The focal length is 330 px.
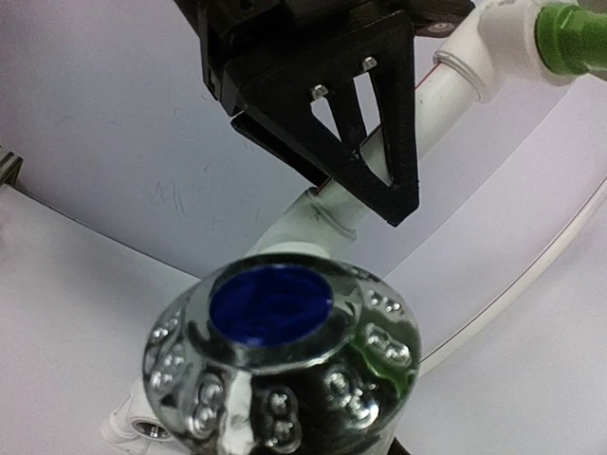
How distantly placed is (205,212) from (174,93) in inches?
7.89

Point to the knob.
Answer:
(285, 365)

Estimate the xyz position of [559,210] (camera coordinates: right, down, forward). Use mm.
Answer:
(506, -33, 491)

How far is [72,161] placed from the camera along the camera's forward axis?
40.9 centimetres

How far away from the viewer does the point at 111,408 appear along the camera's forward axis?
285 millimetres

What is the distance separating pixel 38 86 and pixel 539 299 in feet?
2.843

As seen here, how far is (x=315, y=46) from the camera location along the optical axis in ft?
0.300

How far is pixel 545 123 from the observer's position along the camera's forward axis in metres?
0.574

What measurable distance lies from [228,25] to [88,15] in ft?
1.311

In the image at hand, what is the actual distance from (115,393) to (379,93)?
388mm

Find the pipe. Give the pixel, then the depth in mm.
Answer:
(322, 213), 143 mm

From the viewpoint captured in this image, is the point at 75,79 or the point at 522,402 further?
the point at 522,402

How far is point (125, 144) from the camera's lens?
42.1cm

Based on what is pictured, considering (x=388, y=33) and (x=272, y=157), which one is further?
(x=272, y=157)

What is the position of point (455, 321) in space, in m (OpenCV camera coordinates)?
(0.307, 0.181, 0.565)

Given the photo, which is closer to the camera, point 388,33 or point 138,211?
point 388,33

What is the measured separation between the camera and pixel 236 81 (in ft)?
0.301

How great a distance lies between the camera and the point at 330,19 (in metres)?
0.091

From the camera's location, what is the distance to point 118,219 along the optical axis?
0.486 metres
